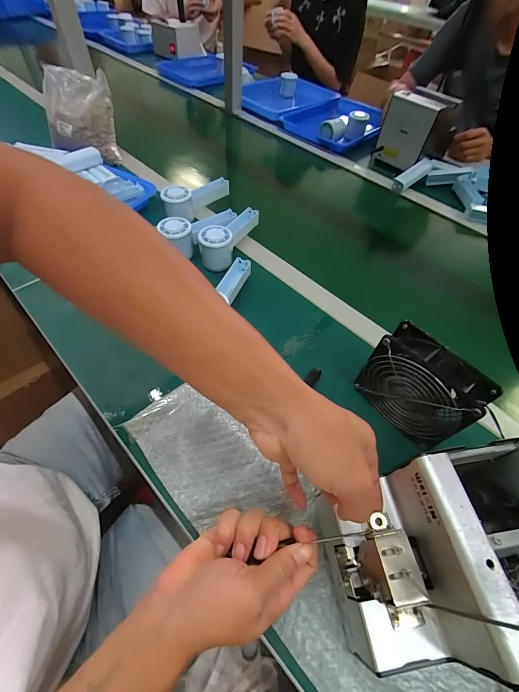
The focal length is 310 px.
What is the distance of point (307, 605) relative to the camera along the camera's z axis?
284mm

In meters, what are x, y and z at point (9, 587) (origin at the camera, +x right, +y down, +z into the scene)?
(-0.198, 0.191, 0.244)

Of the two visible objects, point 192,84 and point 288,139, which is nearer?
point 288,139

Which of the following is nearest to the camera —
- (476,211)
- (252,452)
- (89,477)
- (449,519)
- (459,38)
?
(449,519)

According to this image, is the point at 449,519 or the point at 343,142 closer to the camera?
the point at 449,519

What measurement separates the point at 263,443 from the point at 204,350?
7.6 cm

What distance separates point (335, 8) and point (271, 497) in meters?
1.800

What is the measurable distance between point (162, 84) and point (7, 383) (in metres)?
1.201

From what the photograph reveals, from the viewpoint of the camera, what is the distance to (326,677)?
10.15 inches

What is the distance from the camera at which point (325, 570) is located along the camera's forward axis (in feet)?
0.991

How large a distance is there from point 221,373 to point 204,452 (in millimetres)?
207

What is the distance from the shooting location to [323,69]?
1.350m

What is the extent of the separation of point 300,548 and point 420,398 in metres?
0.200

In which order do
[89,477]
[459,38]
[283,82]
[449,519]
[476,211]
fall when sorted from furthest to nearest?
[283,82] > [459,38] > [476,211] > [89,477] > [449,519]

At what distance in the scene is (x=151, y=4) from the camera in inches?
67.18

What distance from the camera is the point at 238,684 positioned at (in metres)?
0.747

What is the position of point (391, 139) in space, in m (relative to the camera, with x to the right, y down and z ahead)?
(0.337, -0.526, 0.784)

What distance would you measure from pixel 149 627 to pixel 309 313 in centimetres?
40.8

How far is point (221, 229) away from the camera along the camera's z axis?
522 millimetres

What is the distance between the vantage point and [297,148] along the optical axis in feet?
3.033

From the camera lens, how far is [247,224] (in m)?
0.570

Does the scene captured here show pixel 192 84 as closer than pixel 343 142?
No

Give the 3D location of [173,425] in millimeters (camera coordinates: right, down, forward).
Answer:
(-105, 97, 375)
